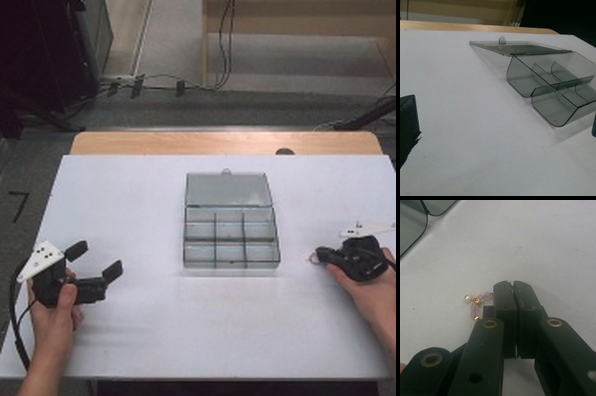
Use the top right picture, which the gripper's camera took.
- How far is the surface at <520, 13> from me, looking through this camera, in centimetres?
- 175.7 centimetres.
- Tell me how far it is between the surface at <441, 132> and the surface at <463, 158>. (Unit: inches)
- It comes to 1.4 inches.
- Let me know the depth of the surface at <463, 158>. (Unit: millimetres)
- I'd estimate 164 millimetres.
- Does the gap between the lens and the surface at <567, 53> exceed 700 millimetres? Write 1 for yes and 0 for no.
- 0
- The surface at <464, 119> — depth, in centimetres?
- Roughly 20.2 centimetres from the viewpoint.
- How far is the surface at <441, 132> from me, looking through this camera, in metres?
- About 0.178 metres from the camera.
